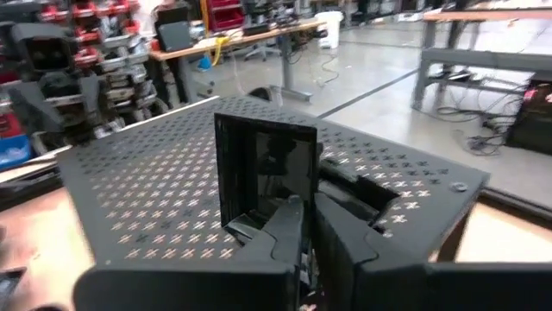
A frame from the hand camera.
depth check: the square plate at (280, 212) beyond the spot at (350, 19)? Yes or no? No
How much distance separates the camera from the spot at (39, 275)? Looks like 34 cm.
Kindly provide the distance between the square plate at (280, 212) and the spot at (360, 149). approx 18 cm
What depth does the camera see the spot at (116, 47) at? Close to 175 cm.
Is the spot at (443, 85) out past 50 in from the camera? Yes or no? Yes
